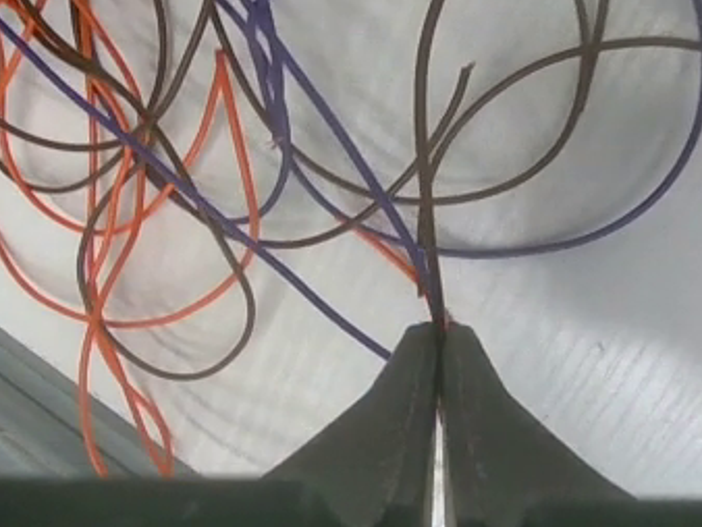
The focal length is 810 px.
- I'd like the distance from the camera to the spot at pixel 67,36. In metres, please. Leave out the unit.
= 0.220
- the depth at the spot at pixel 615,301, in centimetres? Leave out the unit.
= 17.8
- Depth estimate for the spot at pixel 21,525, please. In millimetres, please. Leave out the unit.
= 35
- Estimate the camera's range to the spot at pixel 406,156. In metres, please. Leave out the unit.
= 0.190
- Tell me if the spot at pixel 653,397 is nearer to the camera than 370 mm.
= Yes.
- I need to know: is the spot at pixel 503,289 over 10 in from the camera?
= No.
